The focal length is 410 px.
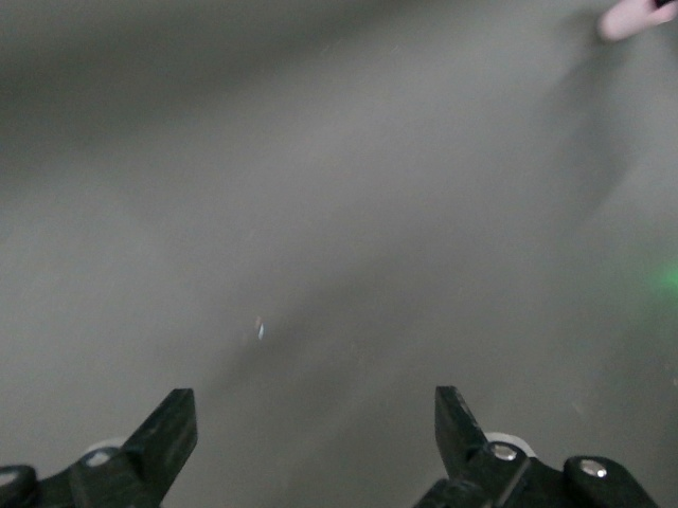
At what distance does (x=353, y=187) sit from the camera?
0.502 m

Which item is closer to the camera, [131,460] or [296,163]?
[131,460]

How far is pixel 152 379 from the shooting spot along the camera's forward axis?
0.394m

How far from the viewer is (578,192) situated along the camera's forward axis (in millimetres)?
689

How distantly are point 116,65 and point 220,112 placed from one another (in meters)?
0.105

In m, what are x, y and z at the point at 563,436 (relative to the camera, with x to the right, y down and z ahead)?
(0.342, 0.277, 0.631)

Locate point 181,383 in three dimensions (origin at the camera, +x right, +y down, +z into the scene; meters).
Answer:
(-0.159, 0.124, 0.405)

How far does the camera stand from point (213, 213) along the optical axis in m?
0.428

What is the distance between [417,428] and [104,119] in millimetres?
494

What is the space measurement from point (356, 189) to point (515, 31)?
404 mm

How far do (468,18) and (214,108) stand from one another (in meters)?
0.414

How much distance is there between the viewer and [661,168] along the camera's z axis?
2.638 ft

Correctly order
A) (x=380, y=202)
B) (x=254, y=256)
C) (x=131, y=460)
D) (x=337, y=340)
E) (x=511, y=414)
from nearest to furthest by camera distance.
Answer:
(x=131, y=460), (x=254, y=256), (x=337, y=340), (x=380, y=202), (x=511, y=414)

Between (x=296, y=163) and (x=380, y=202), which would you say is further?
(x=380, y=202)

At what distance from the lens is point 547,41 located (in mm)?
677

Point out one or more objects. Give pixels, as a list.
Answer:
- cup (637,15)

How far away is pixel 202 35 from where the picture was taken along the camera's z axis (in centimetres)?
43.4

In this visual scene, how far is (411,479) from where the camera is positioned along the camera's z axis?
510 mm
